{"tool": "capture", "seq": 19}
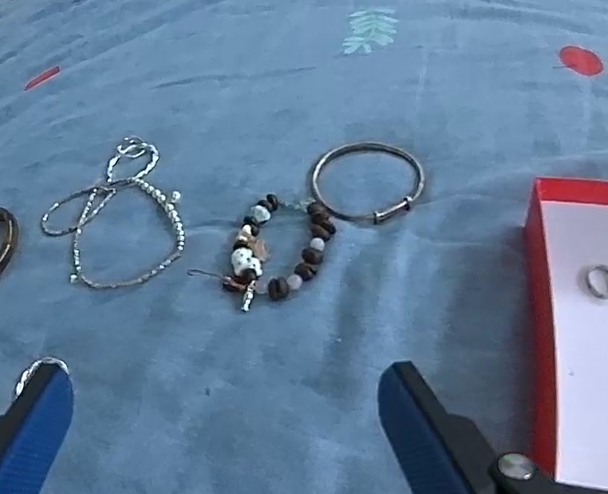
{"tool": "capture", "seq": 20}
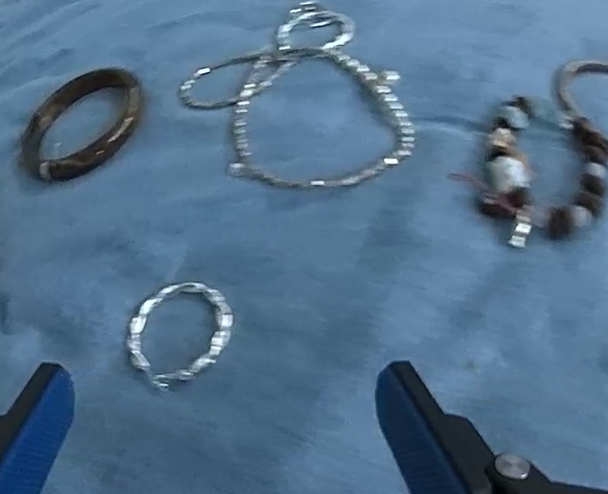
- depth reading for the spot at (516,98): 0.202 meters
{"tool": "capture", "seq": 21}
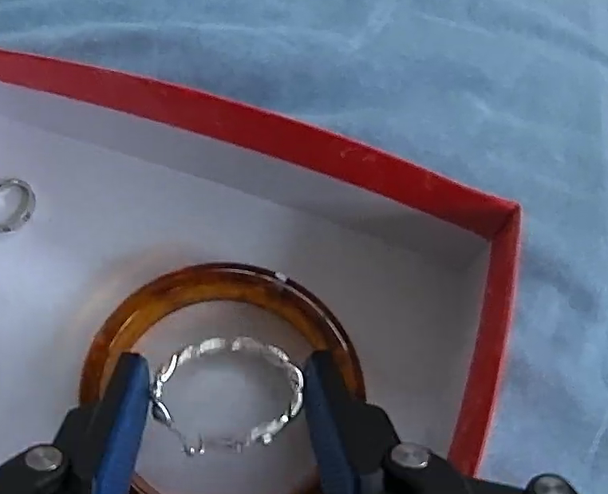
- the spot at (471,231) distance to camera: 0.133 meters
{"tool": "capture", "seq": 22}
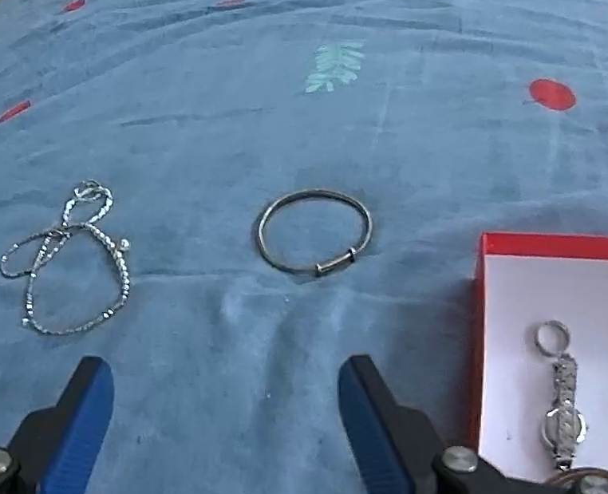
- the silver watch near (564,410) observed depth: 0.206 meters
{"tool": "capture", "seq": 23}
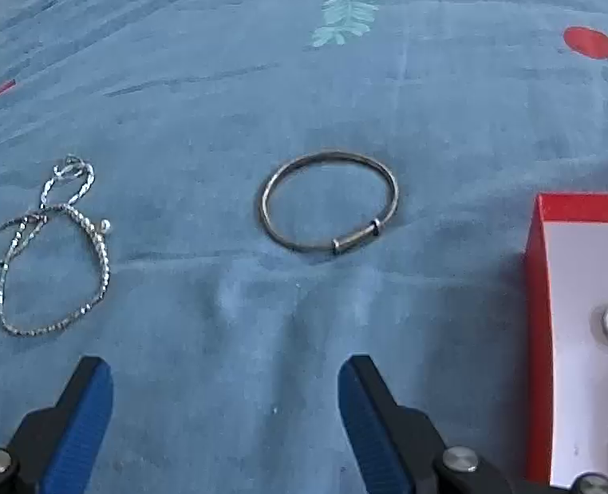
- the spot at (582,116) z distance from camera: 0.260 meters
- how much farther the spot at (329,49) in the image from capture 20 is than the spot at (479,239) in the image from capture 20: 0.072 meters
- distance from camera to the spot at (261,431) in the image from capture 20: 0.144 meters
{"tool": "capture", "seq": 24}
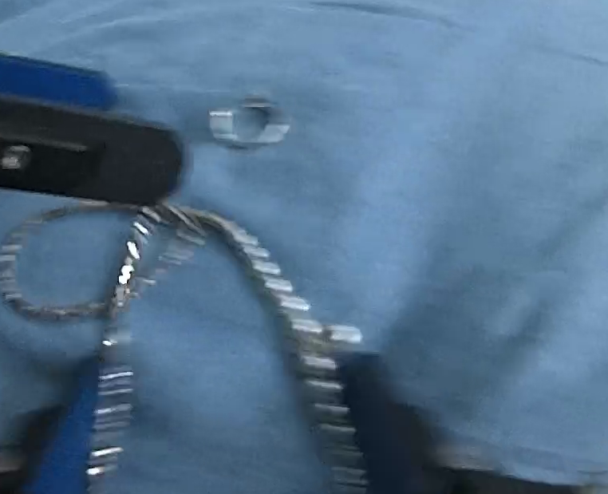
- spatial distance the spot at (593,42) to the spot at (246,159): 0.181 meters
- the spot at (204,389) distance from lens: 0.107 meters
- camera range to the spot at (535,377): 0.106 meters
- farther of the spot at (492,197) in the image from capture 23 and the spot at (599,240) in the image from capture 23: the spot at (492,197) in the image from capture 23
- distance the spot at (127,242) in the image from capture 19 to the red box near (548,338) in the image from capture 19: 0.243 meters
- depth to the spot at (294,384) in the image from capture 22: 0.232 meters
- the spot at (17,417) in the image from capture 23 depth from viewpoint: 0.193 meters
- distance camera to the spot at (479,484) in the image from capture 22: 0.073 meters
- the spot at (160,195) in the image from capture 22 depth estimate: 0.336 meters
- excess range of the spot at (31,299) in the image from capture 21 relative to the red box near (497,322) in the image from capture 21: 0.023 meters
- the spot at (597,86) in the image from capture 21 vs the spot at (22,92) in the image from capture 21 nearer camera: the spot at (22,92) in the image from capture 21
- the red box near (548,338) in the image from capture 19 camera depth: 0.194 meters
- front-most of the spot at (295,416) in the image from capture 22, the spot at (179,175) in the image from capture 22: the spot at (295,416) in the image from capture 22
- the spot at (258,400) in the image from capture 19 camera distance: 0.218 meters
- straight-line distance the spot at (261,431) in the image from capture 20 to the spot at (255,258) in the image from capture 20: 0.064 meters
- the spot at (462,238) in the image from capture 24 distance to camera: 0.128 meters
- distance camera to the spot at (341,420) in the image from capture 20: 0.141 meters
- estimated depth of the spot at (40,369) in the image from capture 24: 0.110 meters
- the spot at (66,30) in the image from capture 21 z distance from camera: 0.188 meters
